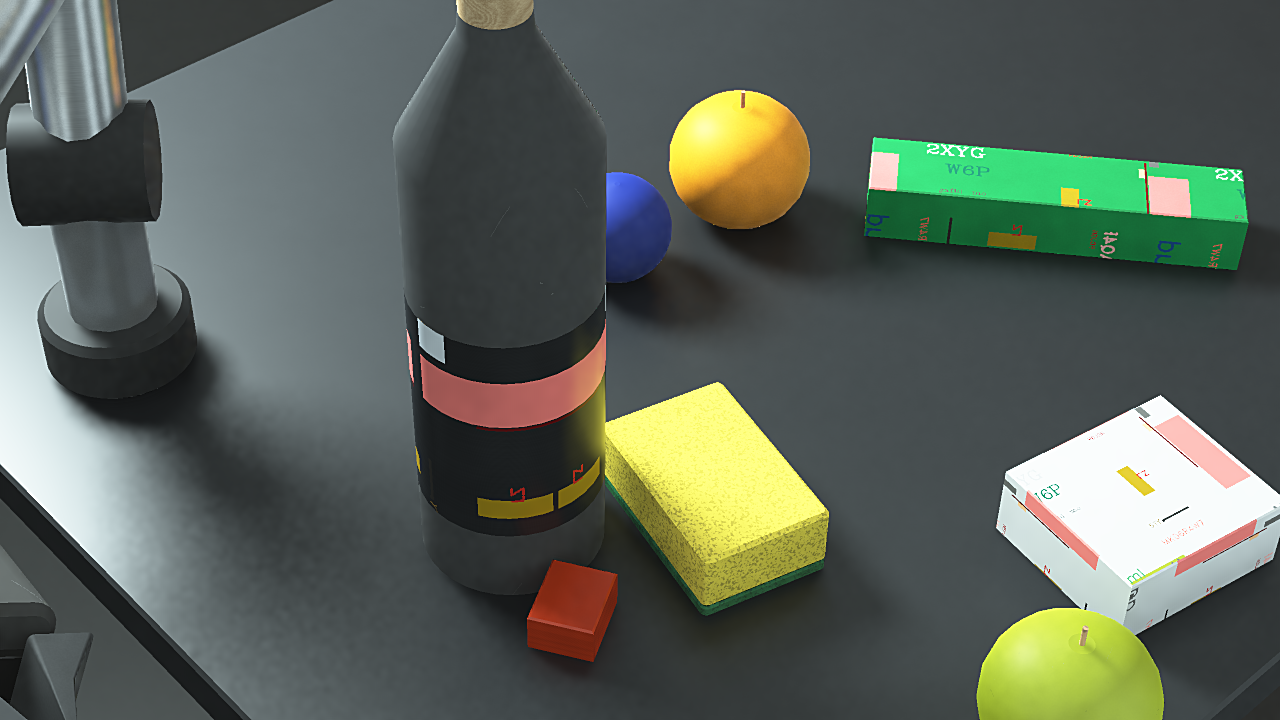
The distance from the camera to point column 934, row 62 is 53.9 inches.
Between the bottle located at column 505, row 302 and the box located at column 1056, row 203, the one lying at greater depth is the box.
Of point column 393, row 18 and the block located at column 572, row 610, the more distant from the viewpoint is point column 393, row 18.
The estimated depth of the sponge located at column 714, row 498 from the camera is 40.8 inches.
